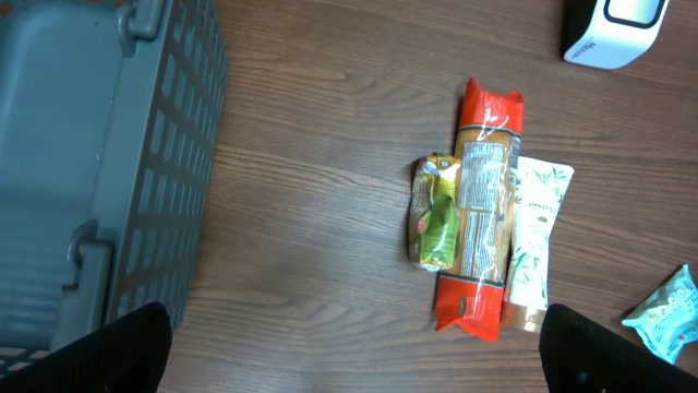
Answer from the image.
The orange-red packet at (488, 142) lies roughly 376 millimeters from the fingertips.
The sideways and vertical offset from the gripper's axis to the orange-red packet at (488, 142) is 162 millimeters right and 54 millimeters down.
